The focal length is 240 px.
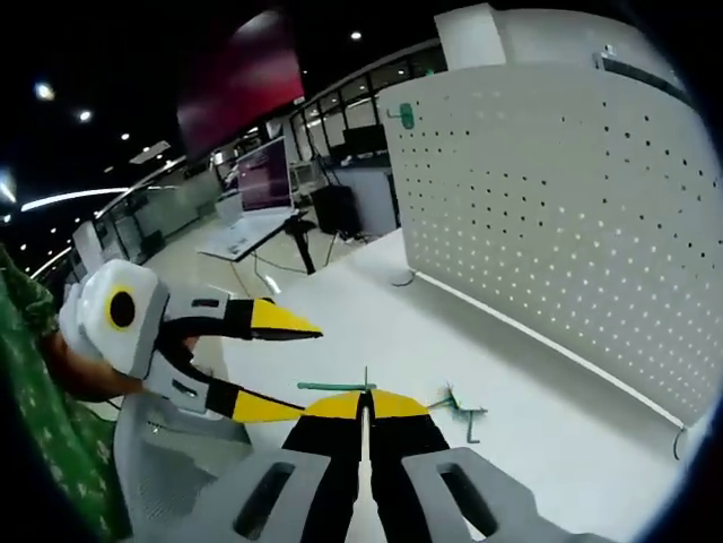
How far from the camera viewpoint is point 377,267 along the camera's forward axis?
0.557 meters

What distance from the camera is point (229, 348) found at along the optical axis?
41.9cm

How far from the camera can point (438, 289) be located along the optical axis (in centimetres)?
44.6

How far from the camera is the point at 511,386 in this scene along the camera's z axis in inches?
9.87

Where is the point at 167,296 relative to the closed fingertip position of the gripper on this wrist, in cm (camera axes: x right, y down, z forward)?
(-16.4, -4.2, 0.9)

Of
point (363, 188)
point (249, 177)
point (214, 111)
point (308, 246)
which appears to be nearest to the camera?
point (214, 111)

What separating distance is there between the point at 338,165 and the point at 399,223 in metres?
1.057

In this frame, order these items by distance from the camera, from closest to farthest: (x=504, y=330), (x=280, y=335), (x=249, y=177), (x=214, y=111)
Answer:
(x=280, y=335), (x=504, y=330), (x=214, y=111), (x=249, y=177)

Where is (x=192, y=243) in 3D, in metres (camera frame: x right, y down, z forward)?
(-3.843, -0.802, 4.238)

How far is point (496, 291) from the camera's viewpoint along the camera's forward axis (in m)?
0.336

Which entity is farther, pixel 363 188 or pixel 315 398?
pixel 363 188

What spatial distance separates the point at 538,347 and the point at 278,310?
35.4 centimetres

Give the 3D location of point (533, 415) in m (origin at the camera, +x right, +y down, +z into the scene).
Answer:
(0.208, 0.168, 0.205)

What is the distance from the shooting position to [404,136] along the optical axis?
0.331m

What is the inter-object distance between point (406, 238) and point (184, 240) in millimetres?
6188

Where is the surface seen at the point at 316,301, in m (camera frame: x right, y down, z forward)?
(-0.103, 0.046, 0.496)

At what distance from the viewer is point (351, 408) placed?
8.5 centimetres

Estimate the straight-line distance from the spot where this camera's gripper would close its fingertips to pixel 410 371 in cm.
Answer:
20.7

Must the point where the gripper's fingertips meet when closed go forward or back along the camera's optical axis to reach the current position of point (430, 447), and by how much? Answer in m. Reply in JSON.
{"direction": "back", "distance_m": 0.069}

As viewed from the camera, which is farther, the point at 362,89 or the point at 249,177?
the point at 362,89

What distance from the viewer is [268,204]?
73.5 centimetres

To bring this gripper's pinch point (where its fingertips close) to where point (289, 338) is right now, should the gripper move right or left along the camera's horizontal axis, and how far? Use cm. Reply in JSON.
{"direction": "left", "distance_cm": 6.2}

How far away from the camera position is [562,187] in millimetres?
179

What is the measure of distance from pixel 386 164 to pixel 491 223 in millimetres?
2064

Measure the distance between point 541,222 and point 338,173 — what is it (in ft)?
8.518

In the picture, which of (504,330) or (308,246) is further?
(308,246)

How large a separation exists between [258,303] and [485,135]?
30.1cm
